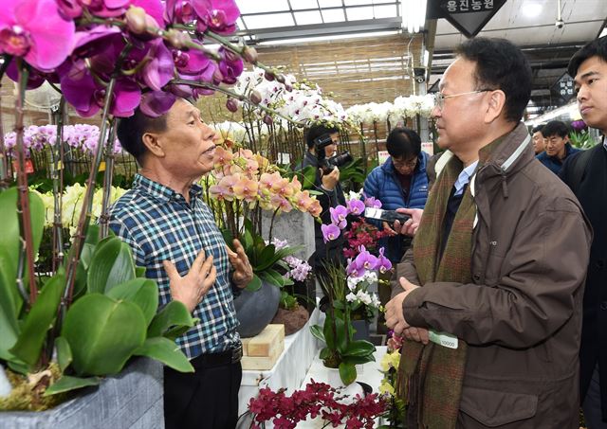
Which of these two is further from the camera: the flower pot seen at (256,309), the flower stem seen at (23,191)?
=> flower pot
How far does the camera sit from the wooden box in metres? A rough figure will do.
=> 2.9
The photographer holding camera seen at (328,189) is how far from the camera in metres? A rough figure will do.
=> 3.9
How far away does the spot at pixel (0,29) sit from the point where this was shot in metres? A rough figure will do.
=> 1.5
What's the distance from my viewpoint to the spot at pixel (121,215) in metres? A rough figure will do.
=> 2.3
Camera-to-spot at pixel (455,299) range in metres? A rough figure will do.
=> 2.2
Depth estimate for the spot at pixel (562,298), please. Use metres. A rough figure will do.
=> 2.2
